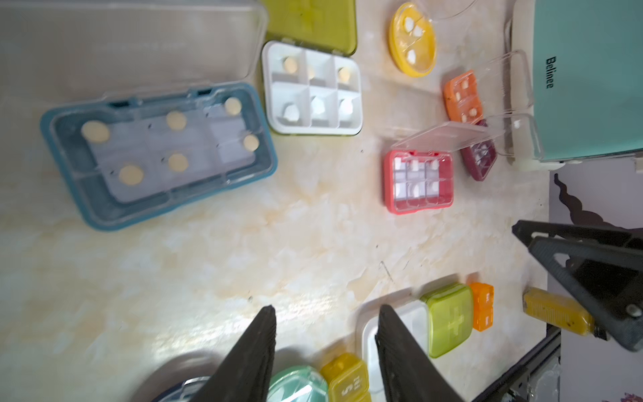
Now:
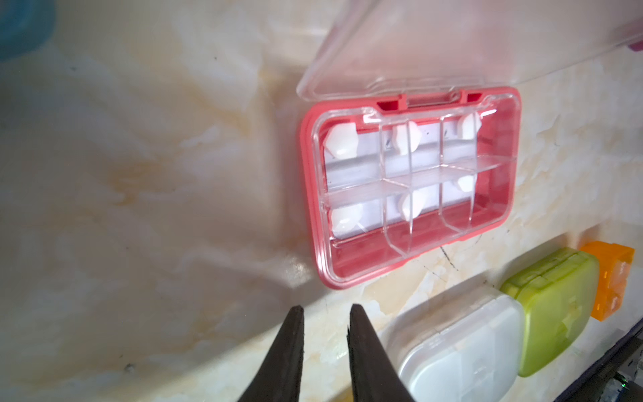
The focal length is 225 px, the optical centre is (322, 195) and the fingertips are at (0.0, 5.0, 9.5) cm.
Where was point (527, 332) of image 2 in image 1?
[431, 325]
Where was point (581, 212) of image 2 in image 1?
[465, 262]
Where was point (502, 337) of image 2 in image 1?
[416, 323]
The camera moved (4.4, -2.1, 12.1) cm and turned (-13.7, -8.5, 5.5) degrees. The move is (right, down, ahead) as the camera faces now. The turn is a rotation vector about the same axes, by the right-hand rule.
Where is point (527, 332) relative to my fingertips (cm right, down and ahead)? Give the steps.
Same point in image 1: (431, 325)
Lens distortion: small, but non-square pixels can throw off triangulation
Depth by eye ≈ 15.1 cm
Right of the camera ≈ 13.8 cm
Down from the camera ≈ 8.6 cm
From the fingertips = (right, down, depth) − fingertips = (13.8, 8.6, 15.1) − (0.0, 5.0, 9.5) = (13.8, 3.6, 5.6) cm
Between the fingers? no
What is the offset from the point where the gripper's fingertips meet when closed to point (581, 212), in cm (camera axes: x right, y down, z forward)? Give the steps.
Same point in image 1: (465, 262)
Lens distortion: small
Without the rotation = (465, 262) rotated by (13.7, 8.5, -5.5) degrees = (514, 194)
Parallax in x = 514 − 581 = -67 px
Pixels from centre = 514 − 322 = 192 px
Depth = (focal length × move right − pixels from centre × move ahead) ÷ parallax = (225 × 4.4 − 192 × 12.1) ÷ (-67) = (990 − 2323.2) ÷ (-67) = -1333.2 ÷ (-67) = 19.9 cm
Right of the camera = (x − centre x) × depth ÷ focal length = (581 − 322) × 19.9 ÷ 225 = 22.9 cm
Down from the camera = (y − centre y) × depth ÷ focal length = (212 − 195) × 19.9 ÷ 225 = 1.5 cm
From the fingertips = (right, down, depth) − fingertips = (22.9, 1.5, 19.9) − (0.0, 5.0, 9.5) = (22.9, -3.5, 10.4) cm
Between the fingers? no
